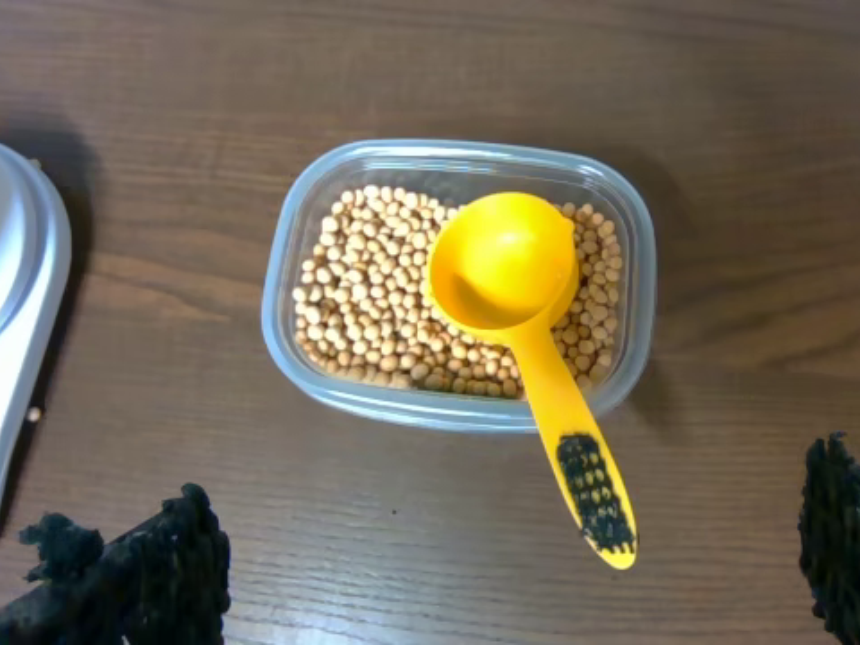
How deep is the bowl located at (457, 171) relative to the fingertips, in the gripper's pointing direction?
approx. 19.1 cm
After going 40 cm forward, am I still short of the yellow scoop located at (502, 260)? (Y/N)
N
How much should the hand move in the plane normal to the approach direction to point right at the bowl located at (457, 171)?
1.6 cm left / 2.4 cm up
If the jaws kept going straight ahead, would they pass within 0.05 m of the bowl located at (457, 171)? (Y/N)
Y
